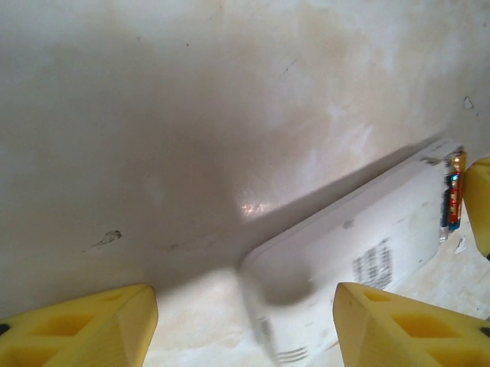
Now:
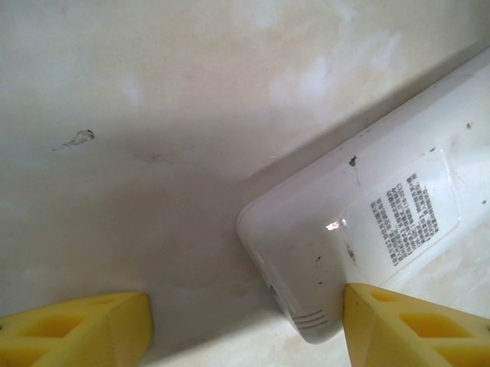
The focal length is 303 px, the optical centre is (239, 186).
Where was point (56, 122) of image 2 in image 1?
[86, 227]
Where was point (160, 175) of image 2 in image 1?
[176, 260]
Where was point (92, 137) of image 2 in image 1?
[119, 236]
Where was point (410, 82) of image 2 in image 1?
[376, 162]
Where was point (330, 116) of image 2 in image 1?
[315, 196]
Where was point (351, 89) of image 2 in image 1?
[333, 172]
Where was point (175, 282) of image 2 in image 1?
[182, 346]
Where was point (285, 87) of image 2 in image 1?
[283, 176]
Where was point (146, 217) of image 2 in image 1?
[162, 297]
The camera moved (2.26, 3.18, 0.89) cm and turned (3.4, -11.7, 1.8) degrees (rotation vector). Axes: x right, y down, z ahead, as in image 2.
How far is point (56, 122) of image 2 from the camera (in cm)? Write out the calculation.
Same point in image 1: (86, 227)
Lens distortion: small
Corrected for the turn = (86, 227) rotated by (-3.4, 11.7, -1.8) degrees = (158, 245)
Shift in y = 245 - 122 = 123 px
Pixels from centre = 245 - 186 = 59 px
Depth = (focal length · move down - pixels from centre · move ahead) / shift = (303 · 3.18 - 59 · 0.89) / 123 = (963.54 - 52.51) / 123 = 911.03 / 123 = 7.4 cm
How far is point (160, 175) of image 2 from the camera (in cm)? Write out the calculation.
Same point in image 1: (176, 260)
Lens distortion: small
Corrected for the turn = (176, 260) rotated by (-3.4, 11.7, -1.8) degrees = (241, 279)
Shift in y = 279 - 175 = 104 px
Pixels from centre = 279 - 186 = 93 px
Depth = (focal length · move down - pixels from centre · move ahead) / shift = (303 · 3.18 - 93 · 0.89) / 104 = (963.54 - 82.77) / 104 = 880.77 / 104 = 8.5 cm
